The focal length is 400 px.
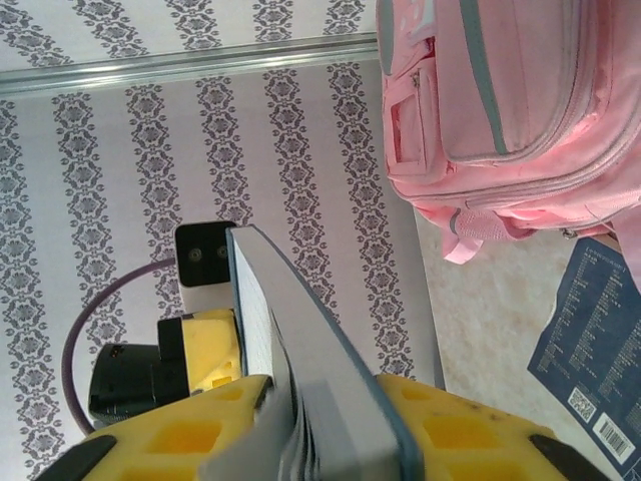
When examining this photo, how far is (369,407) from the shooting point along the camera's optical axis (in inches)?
2.76

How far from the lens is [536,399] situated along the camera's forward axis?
46.1cm

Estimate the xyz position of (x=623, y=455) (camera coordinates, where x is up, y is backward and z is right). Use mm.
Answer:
(-183, -340, 263)

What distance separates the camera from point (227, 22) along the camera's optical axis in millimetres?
692

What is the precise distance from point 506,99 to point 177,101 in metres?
0.70

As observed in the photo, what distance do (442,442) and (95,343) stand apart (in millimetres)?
814

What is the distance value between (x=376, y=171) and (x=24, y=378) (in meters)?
0.78

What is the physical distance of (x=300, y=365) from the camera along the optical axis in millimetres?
81

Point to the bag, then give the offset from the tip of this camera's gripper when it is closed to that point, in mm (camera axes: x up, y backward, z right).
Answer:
[501, 100], offset (124, -149, 111)

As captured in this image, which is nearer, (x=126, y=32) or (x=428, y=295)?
(x=126, y=32)

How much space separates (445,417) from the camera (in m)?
0.07

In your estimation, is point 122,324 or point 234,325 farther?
point 122,324

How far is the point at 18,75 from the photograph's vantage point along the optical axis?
2.374 feet

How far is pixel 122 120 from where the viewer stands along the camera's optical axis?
2.511 feet

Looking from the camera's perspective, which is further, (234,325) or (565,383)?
(565,383)

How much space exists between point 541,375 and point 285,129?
2.027ft

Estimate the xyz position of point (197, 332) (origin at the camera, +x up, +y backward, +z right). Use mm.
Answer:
(-41, -183, -57)

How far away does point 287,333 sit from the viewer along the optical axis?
0.301 feet

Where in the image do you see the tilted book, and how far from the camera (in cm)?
(592, 341), 34.6 cm
